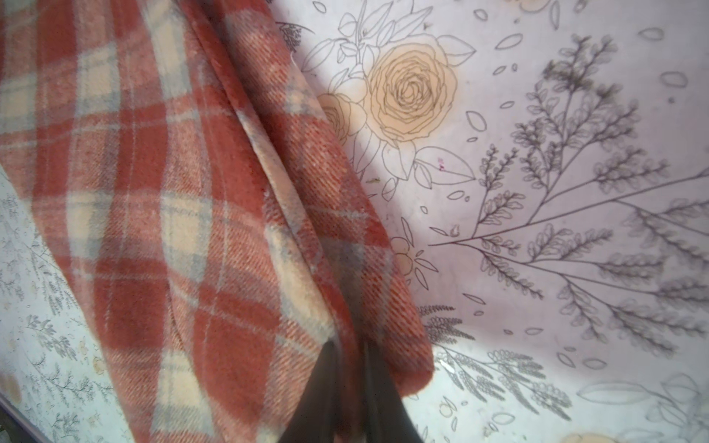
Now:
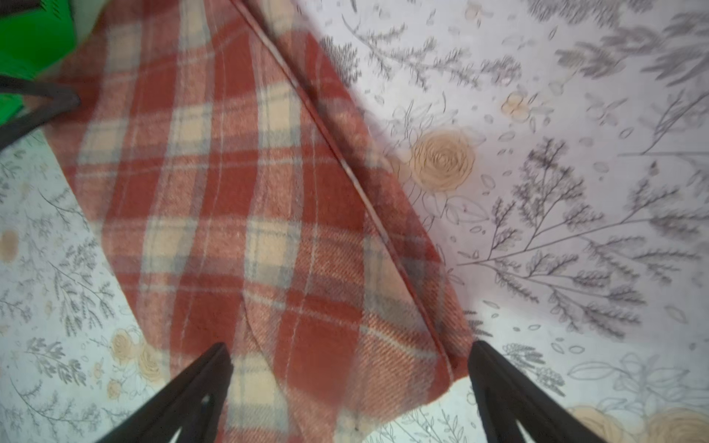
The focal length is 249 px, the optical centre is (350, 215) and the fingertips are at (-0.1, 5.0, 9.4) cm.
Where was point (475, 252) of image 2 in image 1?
[454, 227]
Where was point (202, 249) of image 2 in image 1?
[121, 229]
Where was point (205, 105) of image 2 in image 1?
[108, 47]
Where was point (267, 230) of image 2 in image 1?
[179, 208]
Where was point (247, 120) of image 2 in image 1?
[148, 61]
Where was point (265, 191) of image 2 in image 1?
[176, 158]
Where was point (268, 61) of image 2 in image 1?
out of view
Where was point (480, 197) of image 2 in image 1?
[464, 146]
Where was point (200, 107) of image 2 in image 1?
[104, 50]
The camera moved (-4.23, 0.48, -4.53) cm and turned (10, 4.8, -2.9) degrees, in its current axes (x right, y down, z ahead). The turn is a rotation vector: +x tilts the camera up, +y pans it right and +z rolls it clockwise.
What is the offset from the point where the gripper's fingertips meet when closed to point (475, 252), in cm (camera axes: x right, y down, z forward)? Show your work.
In image 1: (454, 227)
Lens distortion: small
Corrected for the turn = (454, 227) rotated by (-10, -4.8, 2.9) degrees = (431, 275)
Parallax in x = 431 − 475 = -44 px
Pixels from centre = 431 − 350 = 81 px
Depth = (focal length × move right − pixels from centre × move ahead) ÷ parallax = (249 × (-4.23) − 81 × (-4.53)) ÷ (-44) = (-1053.27 − (-366.93)) ÷ (-44) = -686.34 ÷ (-44) = 15.6 cm
Right of the camera ≈ 7.9 cm
Down from the camera ≈ 2.1 cm
Offset = (right, down, depth) − fingertips = (7.9, 2.1, 15.6) − (-0.1, 5.0, 9.4) = (8.0, -2.9, 6.2) cm
Would the fingertips close on that exact spot? no
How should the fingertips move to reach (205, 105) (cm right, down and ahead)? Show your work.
In image 1: (108, 47)
Lens distortion: small
Corrected for the turn = (108, 47) rotated by (-10, -4.8, 2.9) degrees = (100, 82)
Parallax in x = 100 − 205 = -105 px
Pixels from centre = 100 − 350 = -250 px
Depth = (focal length × move right − pixels from centre × move ahead) ÷ parallax = (249 × (-4.23) − (-250) × (-4.53)) ÷ (-105) = (-1053.27 − 1132.5) ÷ (-105) = -2185.77 ÷ (-105) = 20.8 cm
Right of the camera ≈ -12.1 cm
Down from the camera ≈ -8.6 cm
Offset = (right, down, depth) − fingertips = (-12.1, -8.6, 20.8) − (-0.1, 5.0, 9.4) = (-12.0, -13.6, 11.4) cm
Would the fingertips close on that exact spot? no
